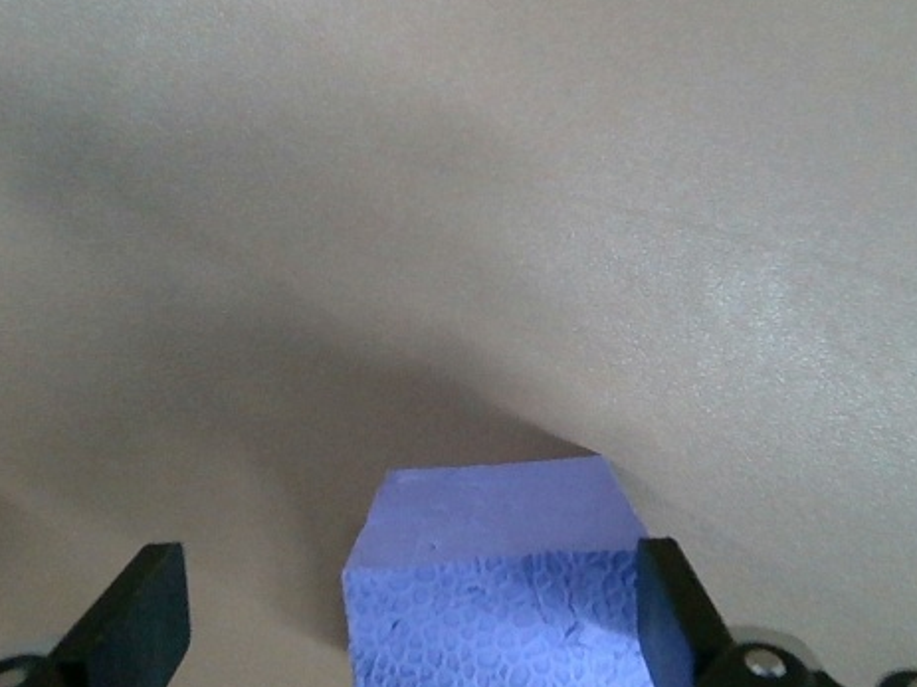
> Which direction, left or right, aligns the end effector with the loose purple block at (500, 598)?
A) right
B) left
A
